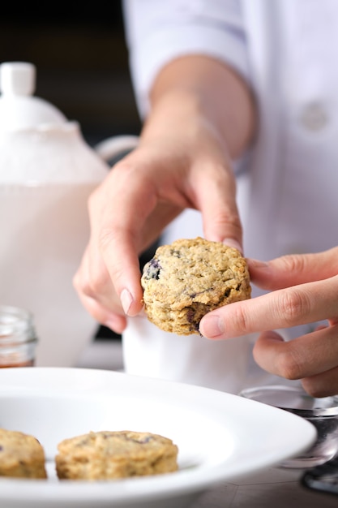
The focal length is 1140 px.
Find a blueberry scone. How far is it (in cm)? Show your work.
Position in the image: (115, 455)
Edge pixels: (55, 458), (177, 452)
Size in the image = √((177 − 55)² + (458 − 452)²) = 122 px
Physical size ≈ 5.6 cm
Depth = focal length × physical size ÷ size in the image = 1140 × 5.6 ÷ 122 = 52.3 cm
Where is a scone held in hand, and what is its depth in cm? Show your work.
Position in the image: (192, 282)
Edge pixels: (144, 305), (244, 258)
Size in the image = √((244 − 144)² + (305 − 258)²) = 110 px
Physical size ≈ 6.0 cm
Depth = focal length × physical size ÷ size in the image = 1140 × 6.0 ÷ 110 = 62.2 cm
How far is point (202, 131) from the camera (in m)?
0.796
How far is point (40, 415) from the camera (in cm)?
58.7
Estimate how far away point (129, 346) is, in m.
0.689
